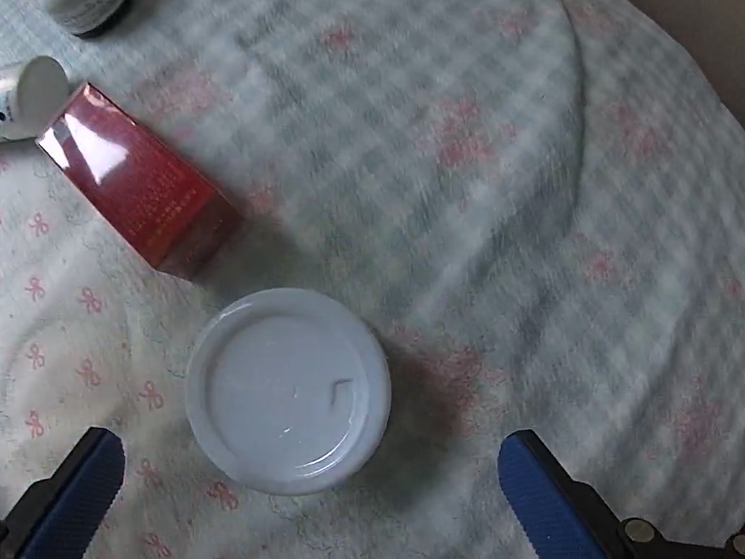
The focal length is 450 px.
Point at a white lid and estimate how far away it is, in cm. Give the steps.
Location: (288, 386)
Edges: (287, 288), (287, 494)
Size in the image = 494 − 288 = 206 px
Actual size ≈ 6.8 cm
Distance = focal length × actual size ÷ size in the image = 450 × 6.8 ÷ 206 = 14.9 cm
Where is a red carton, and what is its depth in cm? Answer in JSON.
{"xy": [167, 211], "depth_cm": 17.0}
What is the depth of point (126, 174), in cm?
17.3
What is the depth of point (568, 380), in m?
0.17
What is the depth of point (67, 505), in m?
0.08
